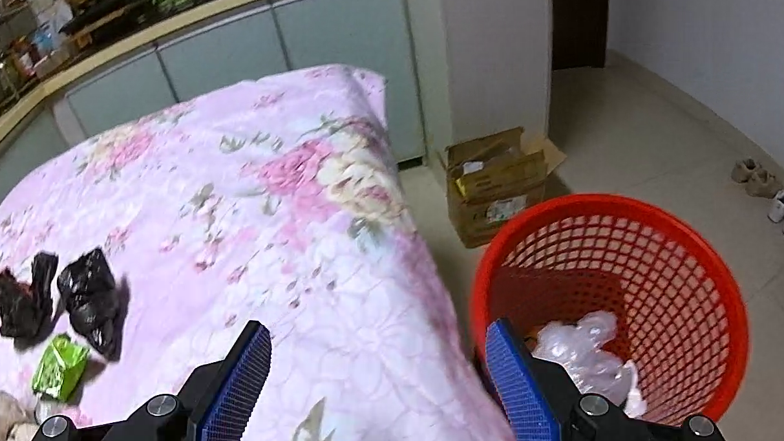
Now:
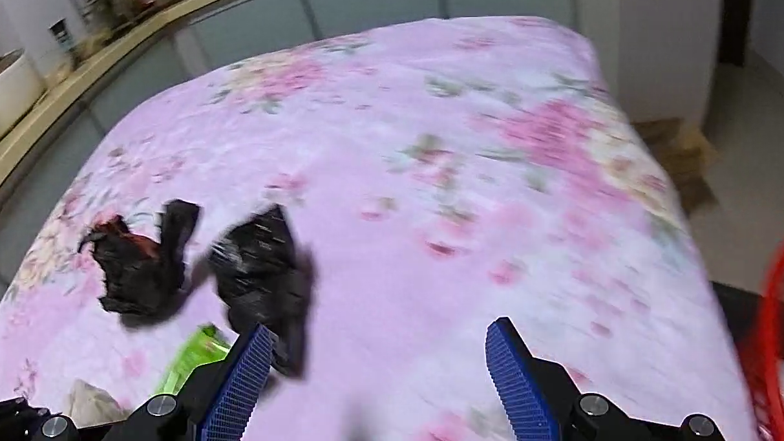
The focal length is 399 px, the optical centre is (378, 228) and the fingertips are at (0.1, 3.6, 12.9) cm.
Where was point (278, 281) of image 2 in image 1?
[100, 297]
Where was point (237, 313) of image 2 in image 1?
[76, 320]
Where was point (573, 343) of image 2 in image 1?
[272, 316]
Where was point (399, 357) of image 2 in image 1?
[168, 337]
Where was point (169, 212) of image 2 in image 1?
[37, 261]
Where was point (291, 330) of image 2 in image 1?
[108, 327]
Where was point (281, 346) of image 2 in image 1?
[103, 339]
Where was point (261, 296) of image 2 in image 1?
[89, 307]
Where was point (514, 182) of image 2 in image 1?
[252, 210]
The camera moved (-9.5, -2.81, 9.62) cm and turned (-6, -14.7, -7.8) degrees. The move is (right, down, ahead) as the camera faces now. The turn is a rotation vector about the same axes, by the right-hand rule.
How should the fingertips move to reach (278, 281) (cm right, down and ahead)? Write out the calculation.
Match in image 1: (100, 297)
Lens distortion: too large to triangulate
Estimated depth: about 19.8 cm
Right of the camera: about -5.1 cm
Down from the camera: about 2.7 cm
Offset = (right, down, depth) - fingertips = (-5.1, 2.7, 19.8) - (0.1, 3.6, 12.9) = (-5.2, -0.9, 6.9) cm
Between the fingers? no
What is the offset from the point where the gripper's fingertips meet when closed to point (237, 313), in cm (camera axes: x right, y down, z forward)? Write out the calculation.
Match in image 1: (76, 320)
Lens distortion: too large to triangulate
Estimated depth: about 19.0 cm
Right of the camera: about -7.1 cm
Down from the camera: about 4.3 cm
Offset = (right, down, depth) - fingertips = (-7.1, 4.3, 19.0) - (0.1, 3.6, 12.9) = (-7.2, 0.7, 6.1) cm
Between the fingers? no
